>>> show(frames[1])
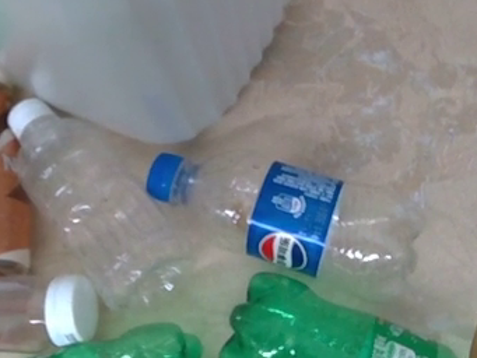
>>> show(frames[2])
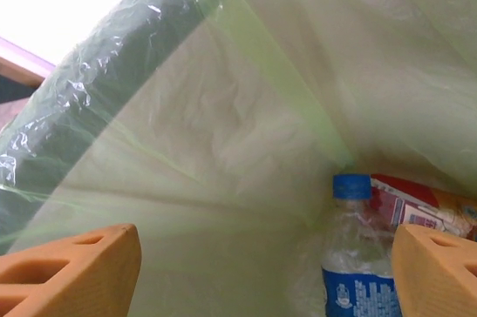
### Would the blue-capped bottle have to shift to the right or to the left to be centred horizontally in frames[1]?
left

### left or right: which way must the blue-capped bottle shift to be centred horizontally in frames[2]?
left

